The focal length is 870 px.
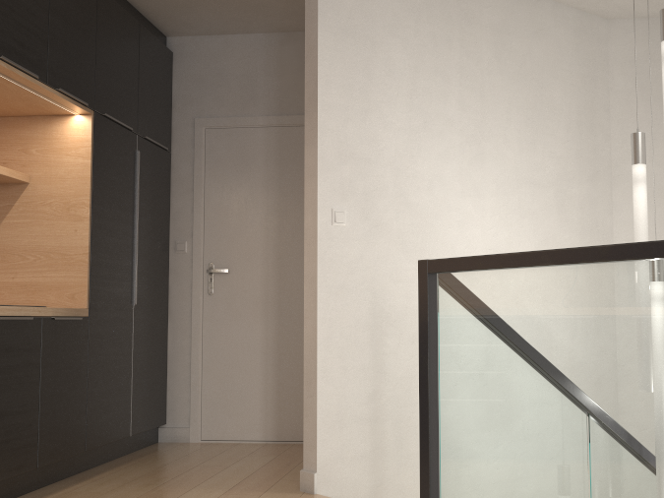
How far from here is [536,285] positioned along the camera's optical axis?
275cm

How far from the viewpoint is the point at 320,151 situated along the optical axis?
4.10 m

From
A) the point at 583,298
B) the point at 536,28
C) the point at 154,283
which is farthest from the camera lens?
the point at 154,283

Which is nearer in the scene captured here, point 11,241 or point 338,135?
point 338,135

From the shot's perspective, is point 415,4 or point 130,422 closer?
point 415,4

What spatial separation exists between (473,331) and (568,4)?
3.04 m

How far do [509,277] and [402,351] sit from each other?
1545 mm

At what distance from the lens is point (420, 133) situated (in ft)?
14.7

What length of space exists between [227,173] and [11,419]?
2.42m

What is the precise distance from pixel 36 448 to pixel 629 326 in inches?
110

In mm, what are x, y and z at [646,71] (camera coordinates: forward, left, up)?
(5434, -1998, 1127)

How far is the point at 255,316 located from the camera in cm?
571

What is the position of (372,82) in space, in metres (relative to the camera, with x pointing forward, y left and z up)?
(4.31, -0.20, 0.83)

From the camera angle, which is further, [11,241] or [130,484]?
[11,241]

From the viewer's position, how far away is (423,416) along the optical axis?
10.2 ft

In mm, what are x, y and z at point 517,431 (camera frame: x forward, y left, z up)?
(2789, -599, -587)

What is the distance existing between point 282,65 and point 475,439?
11.6 feet

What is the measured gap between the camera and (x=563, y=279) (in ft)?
8.75

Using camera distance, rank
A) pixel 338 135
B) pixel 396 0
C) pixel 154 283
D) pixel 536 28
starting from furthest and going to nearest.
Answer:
pixel 154 283 → pixel 536 28 → pixel 396 0 → pixel 338 135

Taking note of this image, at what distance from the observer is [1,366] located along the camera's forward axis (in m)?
3.78

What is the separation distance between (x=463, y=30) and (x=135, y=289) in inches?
95.1

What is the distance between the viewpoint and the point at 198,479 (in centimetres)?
437

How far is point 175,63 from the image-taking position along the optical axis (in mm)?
5942
